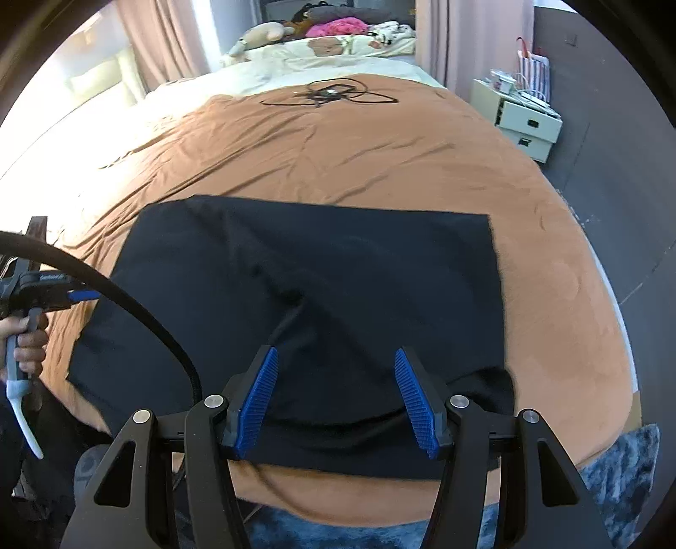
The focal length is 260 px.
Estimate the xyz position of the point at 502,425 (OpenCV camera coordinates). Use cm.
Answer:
(5.4, 4.5, 6.2)

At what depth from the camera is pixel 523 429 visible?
5.5 cm

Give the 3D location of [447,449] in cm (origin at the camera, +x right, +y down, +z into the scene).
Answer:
(3.3, 4.7, 6.0)

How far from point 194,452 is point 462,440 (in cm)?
7.2

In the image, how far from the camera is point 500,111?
3.337ft

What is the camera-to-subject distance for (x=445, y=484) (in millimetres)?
46

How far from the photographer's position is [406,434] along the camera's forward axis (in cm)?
20.0

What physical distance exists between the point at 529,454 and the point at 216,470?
82mm

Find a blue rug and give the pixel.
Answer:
(613, 473)

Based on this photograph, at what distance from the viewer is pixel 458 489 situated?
0.137 feet

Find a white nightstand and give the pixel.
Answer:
(524, 118)

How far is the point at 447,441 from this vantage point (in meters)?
0.060

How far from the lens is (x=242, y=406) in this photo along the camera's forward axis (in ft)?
0.236

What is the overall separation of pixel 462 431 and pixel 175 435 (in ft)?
0.273

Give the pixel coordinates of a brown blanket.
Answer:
(338,144)

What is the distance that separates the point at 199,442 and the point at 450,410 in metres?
0.074

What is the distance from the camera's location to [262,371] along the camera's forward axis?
92 mm

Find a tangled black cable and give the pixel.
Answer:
(334, 93)
